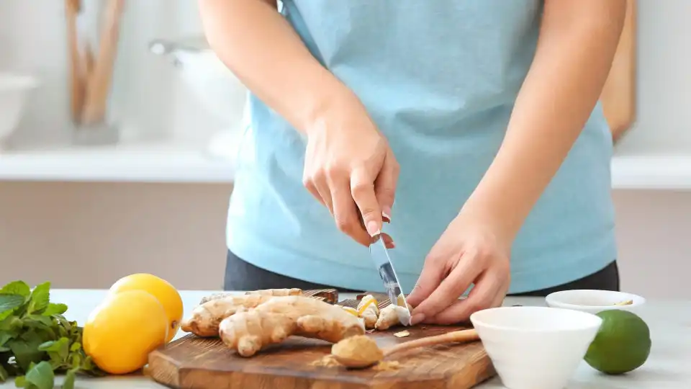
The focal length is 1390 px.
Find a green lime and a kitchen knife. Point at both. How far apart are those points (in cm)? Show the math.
Green lime: pixel (619, 343), depth ~ 112.4 cm
Kitchen knife: pixel (390, 279), depth ~ 130.0 cm
Gap in the image plane ~ 18.4 cm
Depth gap = 130.0 - 112.4 = 17.6 cm
Distance = sqrt(gap in the image plane**2 + depth gap**2) = sqrt(18.4**2 + 17.6**2) = 25.5 cm
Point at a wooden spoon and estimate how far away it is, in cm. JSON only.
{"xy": [374, 355], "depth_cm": 109.6}
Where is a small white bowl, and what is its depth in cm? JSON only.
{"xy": [594, 300], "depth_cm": 130.6}
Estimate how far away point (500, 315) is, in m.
1.130
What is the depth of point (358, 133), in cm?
128.6
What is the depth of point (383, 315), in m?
1.245
